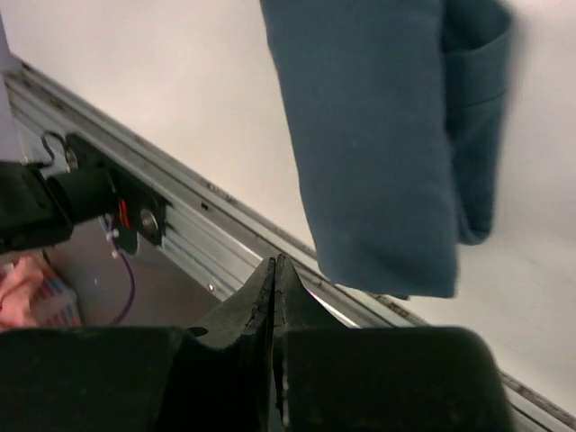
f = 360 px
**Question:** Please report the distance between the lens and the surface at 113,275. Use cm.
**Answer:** Depth: 53 centimeters.

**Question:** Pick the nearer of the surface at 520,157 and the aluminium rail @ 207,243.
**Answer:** It's the surface at 520,157.

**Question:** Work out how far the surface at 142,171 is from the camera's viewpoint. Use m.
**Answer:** Roughly 0.38 meters from the viewpoint.

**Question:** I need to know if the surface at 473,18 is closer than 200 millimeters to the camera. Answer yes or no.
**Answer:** yes

